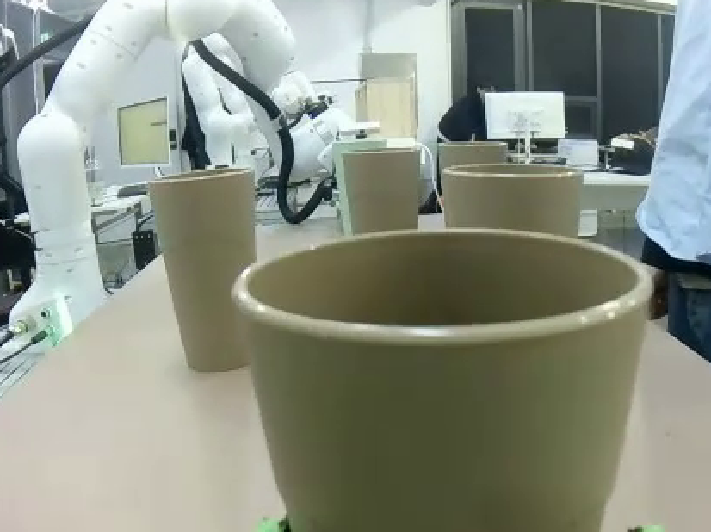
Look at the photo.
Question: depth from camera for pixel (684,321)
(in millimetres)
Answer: approx. 684 millimetres

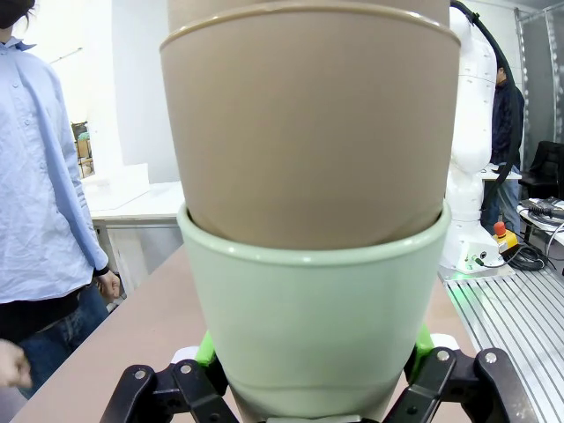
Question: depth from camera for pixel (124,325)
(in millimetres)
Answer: approx. 486 millimetres

